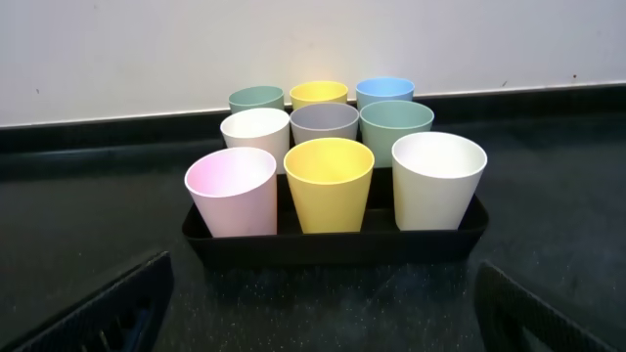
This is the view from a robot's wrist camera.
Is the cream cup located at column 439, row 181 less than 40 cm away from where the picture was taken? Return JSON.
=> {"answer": true}
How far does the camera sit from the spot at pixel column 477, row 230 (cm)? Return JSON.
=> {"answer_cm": 24.7}
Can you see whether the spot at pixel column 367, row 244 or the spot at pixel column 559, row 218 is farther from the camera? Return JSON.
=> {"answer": "spot at pixel column 559, row 218"}
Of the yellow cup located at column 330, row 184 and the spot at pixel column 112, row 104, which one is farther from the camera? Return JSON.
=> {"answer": "spot at pixel column 112, row 104"}
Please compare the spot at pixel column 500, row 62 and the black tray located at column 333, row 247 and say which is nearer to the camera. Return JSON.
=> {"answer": "black tray located at column 333, row 247"}
